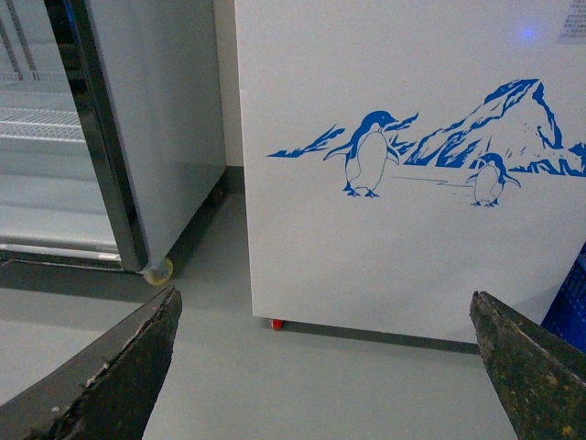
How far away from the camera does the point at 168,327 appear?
0.092 meters

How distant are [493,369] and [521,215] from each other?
20.24 inches

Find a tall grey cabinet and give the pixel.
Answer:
[157,110]

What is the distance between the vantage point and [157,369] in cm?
8.7

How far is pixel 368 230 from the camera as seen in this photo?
569 millimetres

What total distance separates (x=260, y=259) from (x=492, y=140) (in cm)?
39.4

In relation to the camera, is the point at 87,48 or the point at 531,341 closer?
the point at 531,341

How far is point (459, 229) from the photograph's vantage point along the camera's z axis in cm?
54.6

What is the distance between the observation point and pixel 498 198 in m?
0.510

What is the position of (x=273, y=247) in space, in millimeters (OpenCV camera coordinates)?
(-32, 36, 614)

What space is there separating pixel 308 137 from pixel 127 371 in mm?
458

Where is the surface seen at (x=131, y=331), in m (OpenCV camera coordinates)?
(-0.035, 0.023, 0.079)

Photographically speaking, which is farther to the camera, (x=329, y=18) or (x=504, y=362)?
(x=329, y=18)

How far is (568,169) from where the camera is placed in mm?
473

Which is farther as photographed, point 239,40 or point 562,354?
point 239,40

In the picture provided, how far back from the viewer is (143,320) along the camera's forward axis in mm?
82

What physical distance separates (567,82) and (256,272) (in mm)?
515

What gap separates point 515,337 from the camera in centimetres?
8.2
